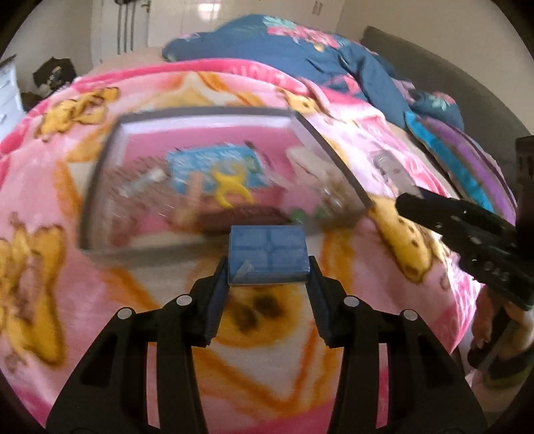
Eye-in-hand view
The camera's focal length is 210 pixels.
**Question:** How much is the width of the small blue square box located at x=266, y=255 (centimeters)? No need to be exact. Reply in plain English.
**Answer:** The width across the small blue square box located at x=266, y=255 works out to 4cm.

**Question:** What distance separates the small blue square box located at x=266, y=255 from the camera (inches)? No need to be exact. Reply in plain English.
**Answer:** The small blue square box located at x=266, y=255 appears at a camera distance of 4in.

